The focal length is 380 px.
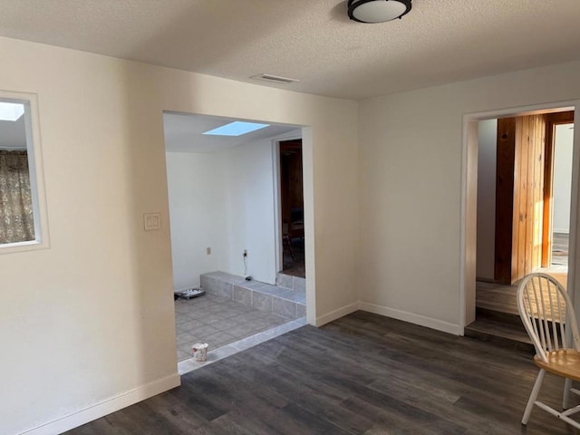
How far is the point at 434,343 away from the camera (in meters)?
3.46

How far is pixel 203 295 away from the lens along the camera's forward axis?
20.1 feet

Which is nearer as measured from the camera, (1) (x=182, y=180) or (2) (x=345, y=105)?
(2) (x=345, y=105)

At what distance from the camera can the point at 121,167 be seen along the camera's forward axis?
2539 mm

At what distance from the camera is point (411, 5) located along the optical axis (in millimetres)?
1788

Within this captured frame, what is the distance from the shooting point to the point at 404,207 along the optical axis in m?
3.93

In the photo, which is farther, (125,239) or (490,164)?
(490,164)

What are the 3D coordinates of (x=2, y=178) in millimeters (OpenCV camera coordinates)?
(-3734, -512, 4992)

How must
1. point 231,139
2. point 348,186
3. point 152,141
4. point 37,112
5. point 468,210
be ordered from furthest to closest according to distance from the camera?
1. point 231,139
2. point 348,186
3. point 468,210
4. point 152,141
5. point 37,112

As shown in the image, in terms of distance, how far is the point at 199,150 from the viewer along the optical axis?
20.2 ft

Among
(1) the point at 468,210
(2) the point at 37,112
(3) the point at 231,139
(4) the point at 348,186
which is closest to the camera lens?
(2) the point at 37,112

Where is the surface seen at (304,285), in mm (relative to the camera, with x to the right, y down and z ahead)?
(190, 912, 5195)

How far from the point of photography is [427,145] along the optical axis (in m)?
3.71

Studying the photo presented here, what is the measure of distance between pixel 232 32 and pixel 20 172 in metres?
4.47

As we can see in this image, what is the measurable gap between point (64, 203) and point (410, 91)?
313 centimetres

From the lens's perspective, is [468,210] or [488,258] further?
[488,258]

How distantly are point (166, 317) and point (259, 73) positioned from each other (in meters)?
1.94

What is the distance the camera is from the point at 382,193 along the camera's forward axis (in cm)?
411

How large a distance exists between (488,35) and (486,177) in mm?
2767

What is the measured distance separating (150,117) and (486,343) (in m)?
3.35

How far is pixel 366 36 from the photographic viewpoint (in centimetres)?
219

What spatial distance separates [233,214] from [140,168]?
3.64 meters

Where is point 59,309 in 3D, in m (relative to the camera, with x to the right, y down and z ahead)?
(-1.39, 0.56, 2.33)
